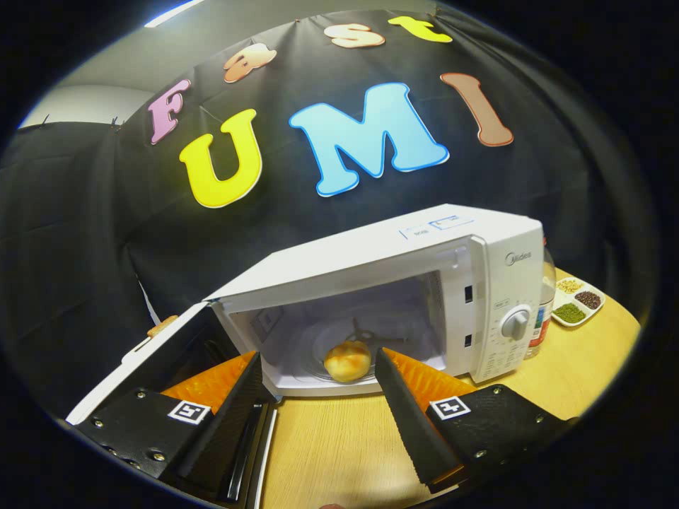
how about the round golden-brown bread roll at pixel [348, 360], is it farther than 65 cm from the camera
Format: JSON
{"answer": false}
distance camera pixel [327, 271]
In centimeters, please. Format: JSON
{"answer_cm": 19}
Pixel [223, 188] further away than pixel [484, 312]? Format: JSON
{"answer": true}
